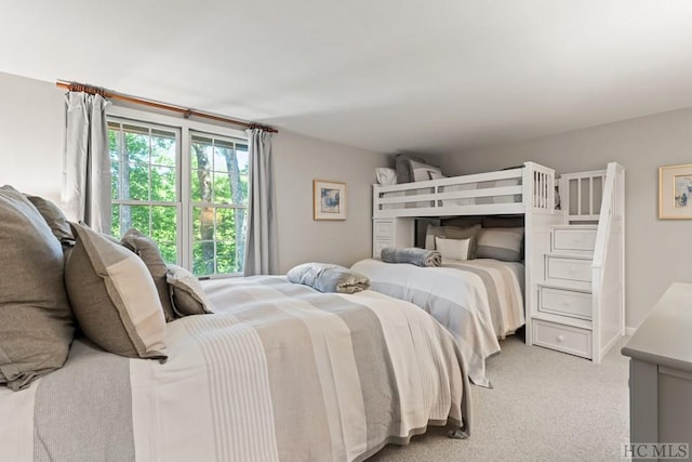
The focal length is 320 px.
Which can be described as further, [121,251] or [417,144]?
[417,144]

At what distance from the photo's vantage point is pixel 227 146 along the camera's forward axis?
3262 millimetres

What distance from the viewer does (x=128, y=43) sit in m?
1.85

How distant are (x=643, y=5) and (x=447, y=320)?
207cm

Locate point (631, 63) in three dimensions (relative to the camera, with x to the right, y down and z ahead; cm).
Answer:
(184, -108, 205)

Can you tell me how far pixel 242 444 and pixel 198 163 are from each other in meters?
2.69

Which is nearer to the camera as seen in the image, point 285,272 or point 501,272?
point 501,272

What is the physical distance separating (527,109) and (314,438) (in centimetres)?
306

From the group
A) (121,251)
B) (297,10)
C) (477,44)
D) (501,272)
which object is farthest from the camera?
(501,272)

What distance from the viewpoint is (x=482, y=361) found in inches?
90.5

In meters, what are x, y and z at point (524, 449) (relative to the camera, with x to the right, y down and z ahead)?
(0.88, 1.08, 1.56)

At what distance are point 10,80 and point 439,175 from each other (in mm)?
4142

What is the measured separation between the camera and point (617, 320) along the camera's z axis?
306 cm

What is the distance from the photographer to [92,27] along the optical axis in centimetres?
171

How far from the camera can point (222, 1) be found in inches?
59.7

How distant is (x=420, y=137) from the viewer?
3770 mm

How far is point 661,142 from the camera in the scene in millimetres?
2961

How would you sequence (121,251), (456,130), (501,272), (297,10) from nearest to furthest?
(121,251)
(297,10)
(501,272)
(456,130)

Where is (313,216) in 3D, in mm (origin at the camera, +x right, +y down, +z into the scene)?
(-387, -165, 3725)

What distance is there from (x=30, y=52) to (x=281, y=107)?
5.31 ft

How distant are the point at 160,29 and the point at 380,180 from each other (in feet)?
9.79

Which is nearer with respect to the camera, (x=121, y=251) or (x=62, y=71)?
(x=121, y=251)

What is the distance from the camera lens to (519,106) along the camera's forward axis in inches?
110
